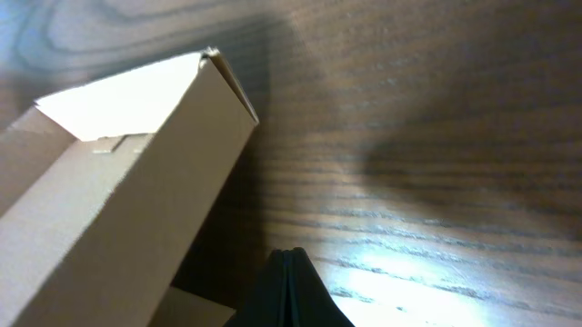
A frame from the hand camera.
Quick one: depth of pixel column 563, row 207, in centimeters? I'd say 9.2 cm.
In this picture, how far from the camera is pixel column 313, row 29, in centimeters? I'd say 13.6 cm.
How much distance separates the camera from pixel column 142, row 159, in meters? It's roughly 0.090 m from the lens.
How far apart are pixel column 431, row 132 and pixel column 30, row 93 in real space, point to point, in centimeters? Best guess: 40.2 cm.
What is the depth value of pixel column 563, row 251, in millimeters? It's 93 mm away.
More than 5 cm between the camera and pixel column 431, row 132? yes
